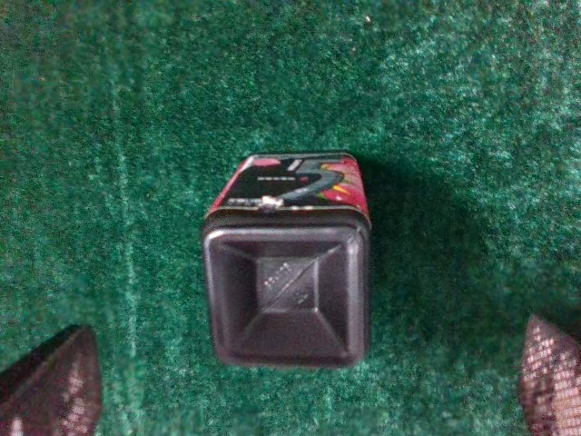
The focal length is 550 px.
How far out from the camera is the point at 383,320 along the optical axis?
0.219 meters

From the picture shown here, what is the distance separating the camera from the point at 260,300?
0.140 metres

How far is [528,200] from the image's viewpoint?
0.200 metres

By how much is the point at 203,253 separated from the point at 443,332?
4.92 inches

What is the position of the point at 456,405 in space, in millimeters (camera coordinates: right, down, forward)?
(69, 76, 228)

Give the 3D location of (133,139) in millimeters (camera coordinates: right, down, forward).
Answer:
(-58, -30, 205)

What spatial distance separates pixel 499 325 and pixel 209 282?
13.4 cm

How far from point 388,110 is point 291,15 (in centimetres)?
4.6

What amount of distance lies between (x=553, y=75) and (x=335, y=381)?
0.465ft

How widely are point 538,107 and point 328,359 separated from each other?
0.388 ft

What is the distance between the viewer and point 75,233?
0.219 meters

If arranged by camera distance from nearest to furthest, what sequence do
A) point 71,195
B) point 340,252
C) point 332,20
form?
point 340,252 → point 332,20 → point 71,195

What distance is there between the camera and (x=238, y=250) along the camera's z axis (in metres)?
0.131

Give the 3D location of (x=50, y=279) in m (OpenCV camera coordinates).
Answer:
(-0.098, 0.024, 0.226)

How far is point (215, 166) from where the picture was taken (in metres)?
0.205

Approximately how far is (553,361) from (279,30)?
13.7 cm

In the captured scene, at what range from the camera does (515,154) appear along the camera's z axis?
0.195m

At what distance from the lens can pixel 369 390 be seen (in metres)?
0.229

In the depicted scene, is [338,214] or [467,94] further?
[467,94]

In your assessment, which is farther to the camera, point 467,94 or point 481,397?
point 481,397

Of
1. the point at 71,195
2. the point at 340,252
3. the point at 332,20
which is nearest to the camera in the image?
the point at 340,252

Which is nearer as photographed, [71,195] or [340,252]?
[340,252]

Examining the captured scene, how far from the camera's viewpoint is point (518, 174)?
7.76 inches
